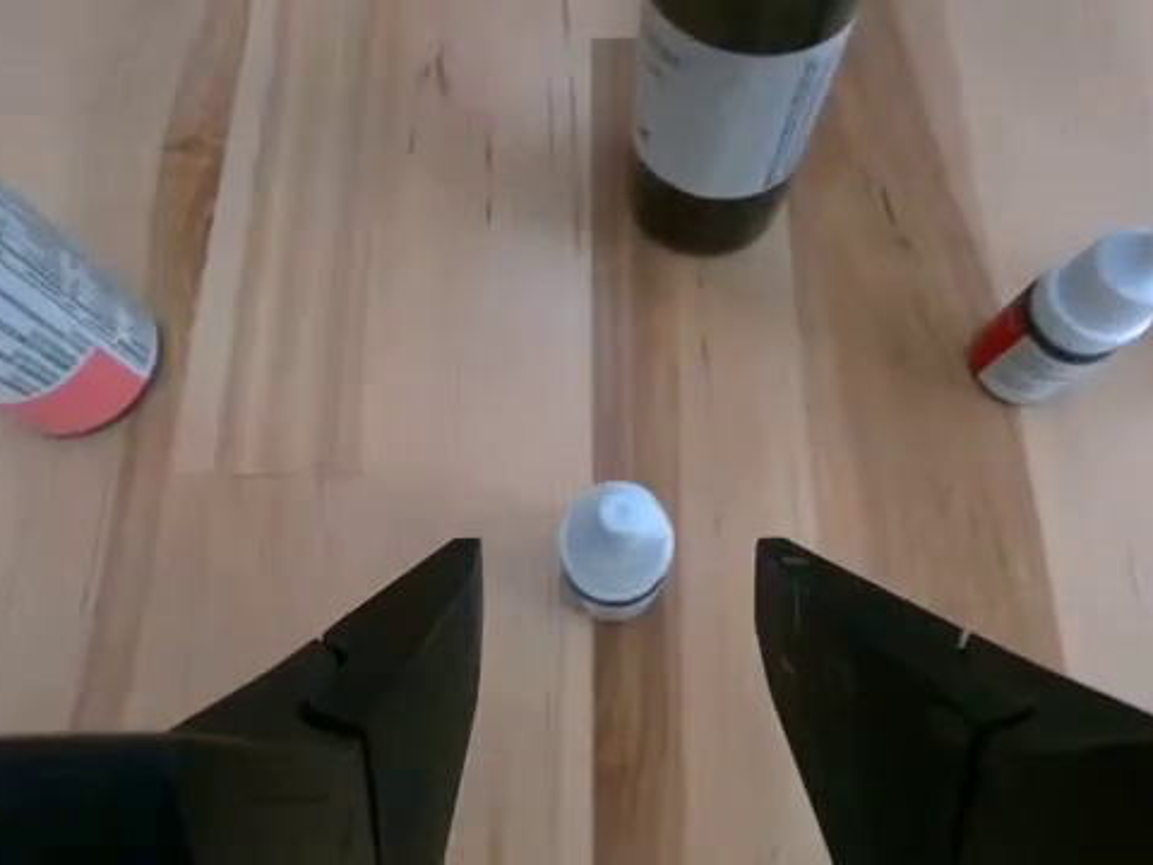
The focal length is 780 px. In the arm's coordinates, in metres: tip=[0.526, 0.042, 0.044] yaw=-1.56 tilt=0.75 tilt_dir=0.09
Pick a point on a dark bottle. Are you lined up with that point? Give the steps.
Dark bottle: pixel (736, 56)
Going straight down, the gripper lands at: (627, 568)
Offset right in the picture ≈ 0.019 m
Offset up in the picture ≈ 0.075 m
Picture right, in the arm's axes = (cos(yaw), sin(yaw)) = (cos(-1.56), sin(-1.56)) = (0.011, -1.000)
Picture up, in the arm's axes = (-sin(yaw), cos(yaw)) = (1.000, 0.011)
Move = offset right × picture right + offset up × picture up = 0.019 × (0.011, -1.000) + 0.075 × (1.000, 0.011) = (0.075, -0.018) m
Target = tip + move = (0.526, 0.042) + (0.075, -0.018) = (0.601, 0.024) m
Distance to move = √(0.075² + (-0.018)²) = 0.077 m
Lined up (within 0.02 m)? 0.077 ≥ 0.02, so no
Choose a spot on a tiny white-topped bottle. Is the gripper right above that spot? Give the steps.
Tiny white-topped bottle: pixel (1086, 308)
Going straight down, the gripper lands at: (627, 568)
Offset right in the picture ≈ 0.078 m
Offset up in the picture ≈ 0.045 m
Picture right, in the arm's axes = (cos(yaw), sin(yaw)) = (cos(-1.56), sin(-1.56)) = (0.011, -1.000)
Picture up, in the arm's axes = (-sin(yaw), cos(yaw)) = (1.000, 0.011)
Move = offset right × picture right + offset up × picture up = 0.078 × (0.011, -1.000) + 0.045 × (1.000, 0.011) = (0.046, -0.078) m
Target = tip + move = (0.526, 0.042) + (0.046, -0.078) = (0.572, -0.036) m
Distance to move = √(0.046² + (-0.078)²) = 0.091 m
Lined up (within 0.02 m)? 0.091 ≥ 0.02, so no
